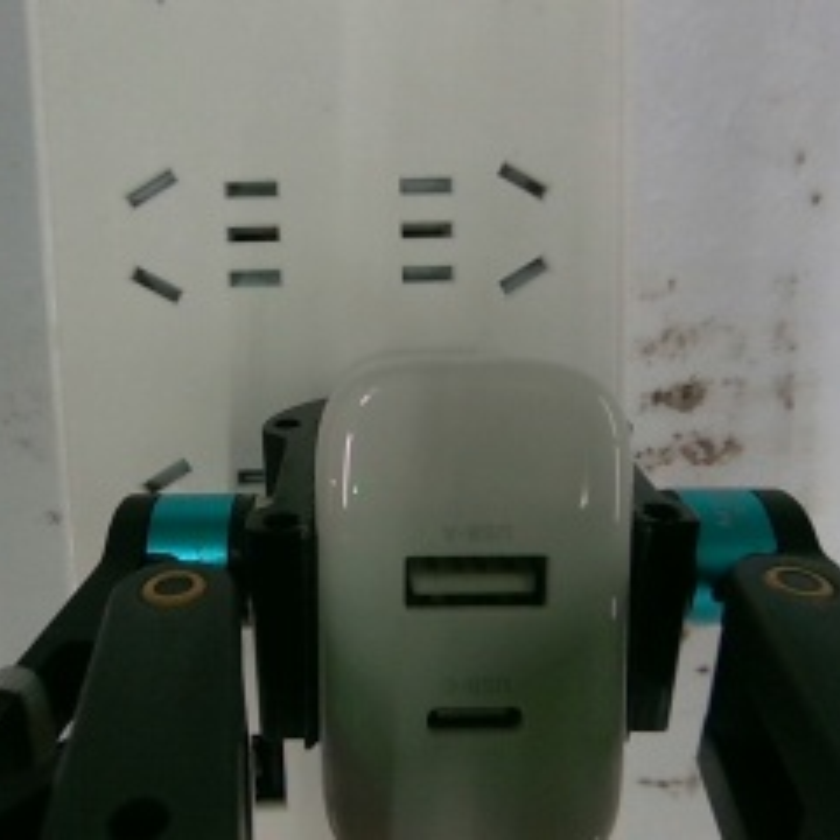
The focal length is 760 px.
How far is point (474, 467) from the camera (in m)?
0.075
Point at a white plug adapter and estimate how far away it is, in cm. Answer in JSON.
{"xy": [477, 463], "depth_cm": 7.5}
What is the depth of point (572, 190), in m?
0.111
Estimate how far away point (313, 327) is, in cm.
11.2
